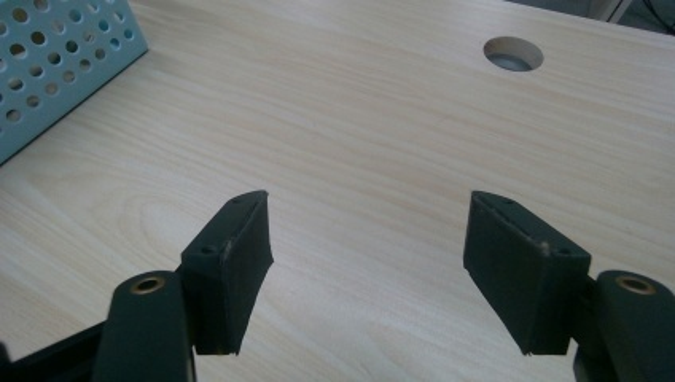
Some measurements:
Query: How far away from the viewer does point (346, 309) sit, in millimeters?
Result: 181 millimeters
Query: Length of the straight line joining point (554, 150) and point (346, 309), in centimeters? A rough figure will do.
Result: 18 centimeters
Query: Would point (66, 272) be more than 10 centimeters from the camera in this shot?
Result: Yes
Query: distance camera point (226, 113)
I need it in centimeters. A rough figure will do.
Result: 26 centimeters
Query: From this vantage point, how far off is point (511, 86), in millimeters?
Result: 273 millimeters
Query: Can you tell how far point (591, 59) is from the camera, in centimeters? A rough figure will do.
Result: 29 centimeters
